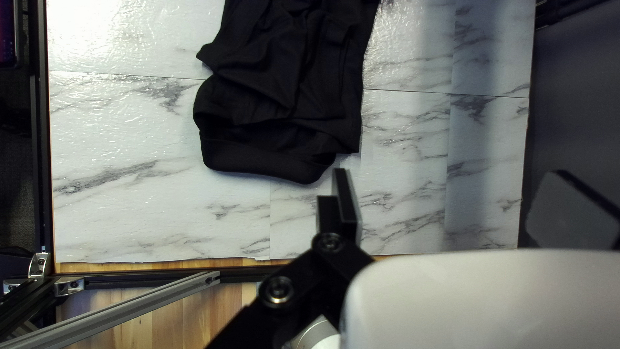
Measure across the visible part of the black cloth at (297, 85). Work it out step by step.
Actual size: about 22.9 cm
Edge pixels: (212, 75), (361, 94)
Size in the image = sqrt((361 - 212)^2 + (94 - 75)^2) = 150 px
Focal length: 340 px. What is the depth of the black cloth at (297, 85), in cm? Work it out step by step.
Depth = focal length * actual size / size in the image = 340 * 22.9 / 150 = 51.9 cm
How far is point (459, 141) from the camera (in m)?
0.596
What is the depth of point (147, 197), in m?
0.499
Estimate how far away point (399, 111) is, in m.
0.570
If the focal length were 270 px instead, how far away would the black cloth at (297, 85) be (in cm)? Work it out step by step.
Depth = focal length * actual size / size in the image = 270 * 22.9 / 150 = 41.2 cm
